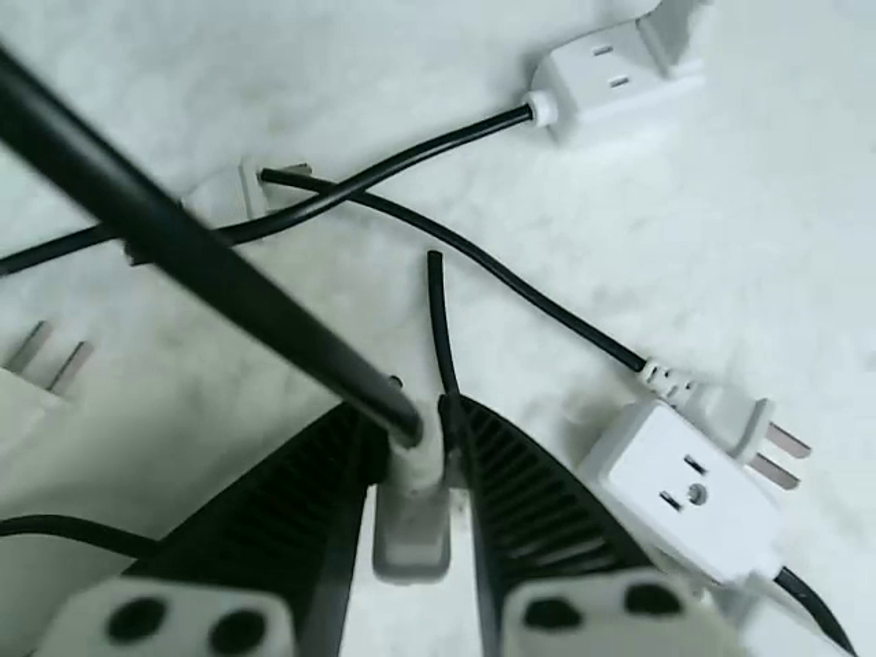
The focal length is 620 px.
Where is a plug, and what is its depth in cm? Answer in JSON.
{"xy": [679, 493], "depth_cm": 16.2}
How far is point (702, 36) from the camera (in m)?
0.177
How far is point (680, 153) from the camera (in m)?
0.207
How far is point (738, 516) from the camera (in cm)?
16.3
